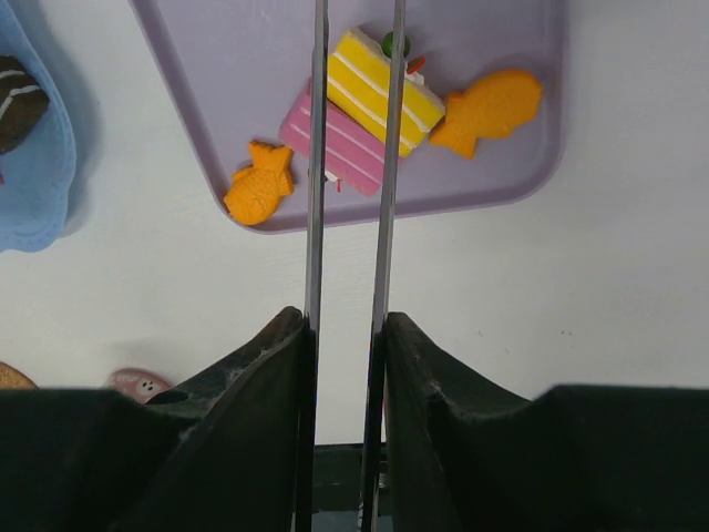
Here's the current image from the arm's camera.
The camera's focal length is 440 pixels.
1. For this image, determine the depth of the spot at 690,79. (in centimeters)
22.7
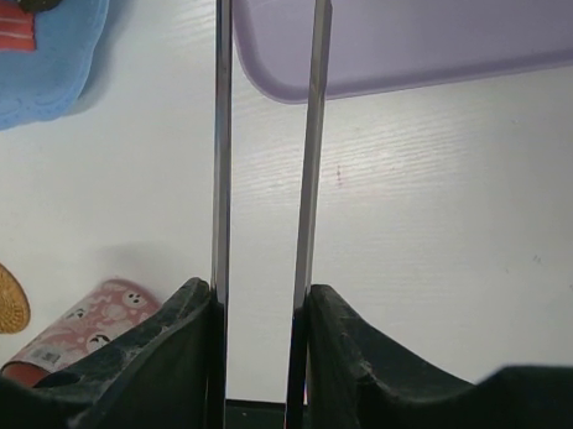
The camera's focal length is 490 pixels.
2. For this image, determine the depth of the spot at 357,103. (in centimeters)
30.6
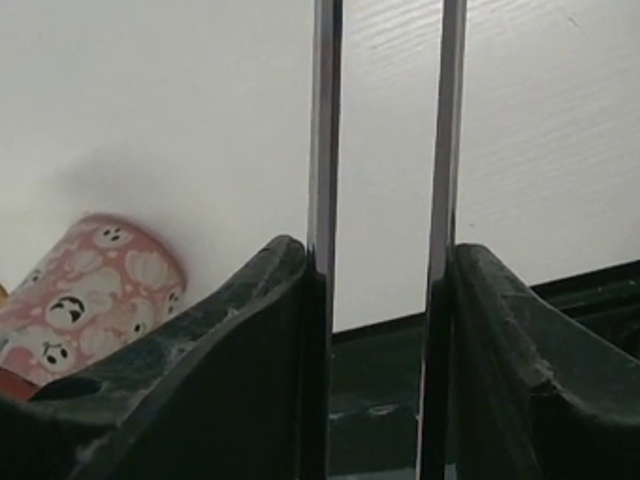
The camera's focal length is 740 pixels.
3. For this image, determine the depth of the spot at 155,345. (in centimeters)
9.2
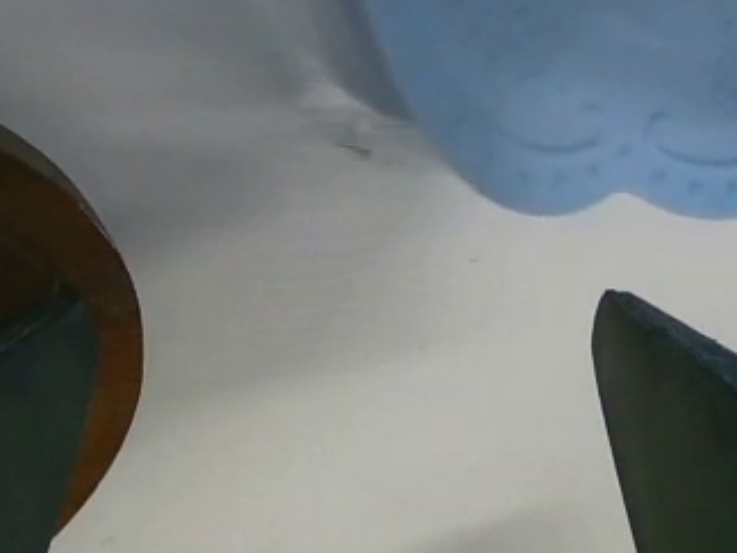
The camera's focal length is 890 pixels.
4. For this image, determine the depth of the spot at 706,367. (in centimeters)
10.5
